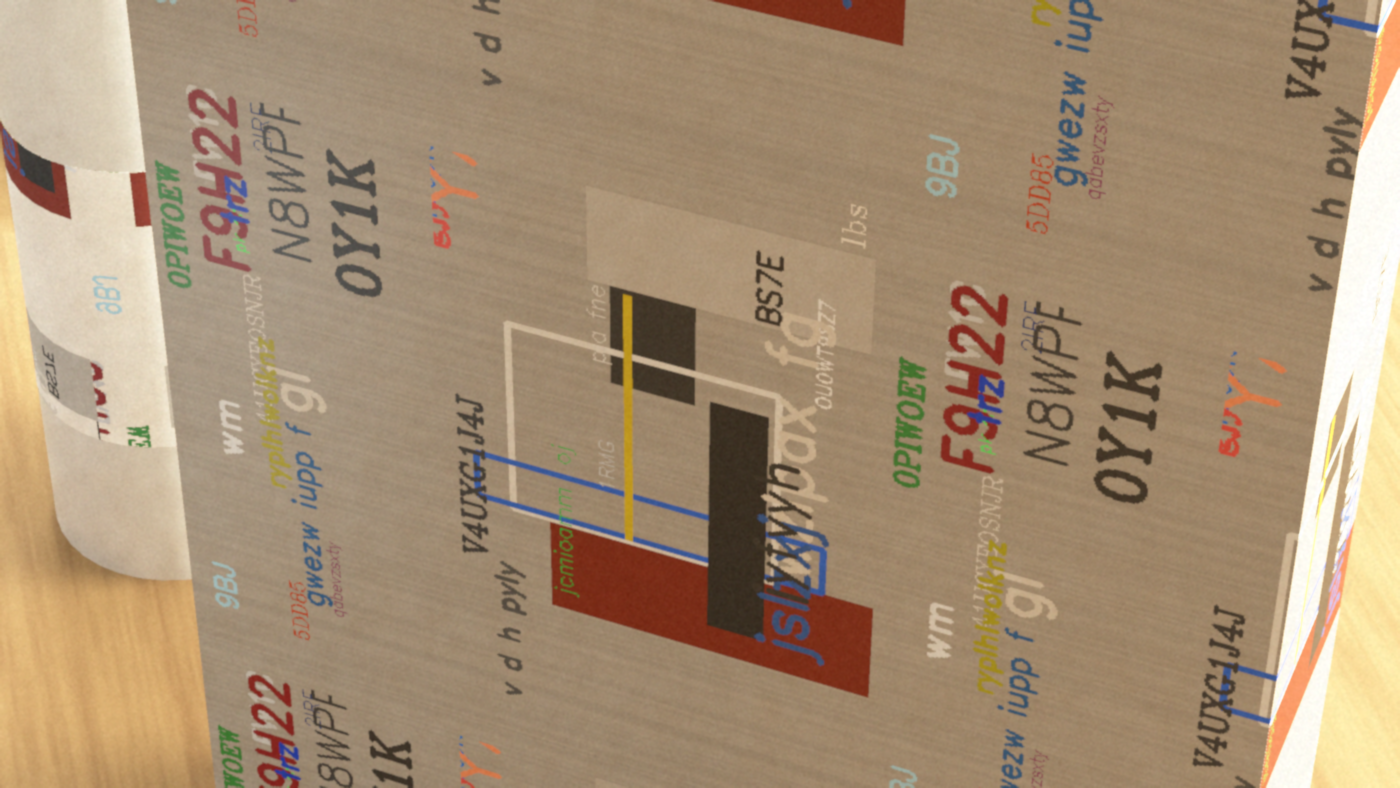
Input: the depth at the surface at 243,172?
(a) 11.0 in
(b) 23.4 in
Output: b
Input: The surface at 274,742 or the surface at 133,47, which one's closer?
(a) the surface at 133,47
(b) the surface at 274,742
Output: a
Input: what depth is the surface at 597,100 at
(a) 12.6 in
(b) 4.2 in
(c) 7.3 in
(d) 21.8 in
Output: d
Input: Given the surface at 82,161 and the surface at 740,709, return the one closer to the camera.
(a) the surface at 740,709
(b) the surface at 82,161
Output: a
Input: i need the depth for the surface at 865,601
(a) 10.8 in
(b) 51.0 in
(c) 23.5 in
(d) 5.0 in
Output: c
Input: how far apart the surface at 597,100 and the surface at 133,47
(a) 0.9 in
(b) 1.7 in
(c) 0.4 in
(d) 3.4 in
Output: d
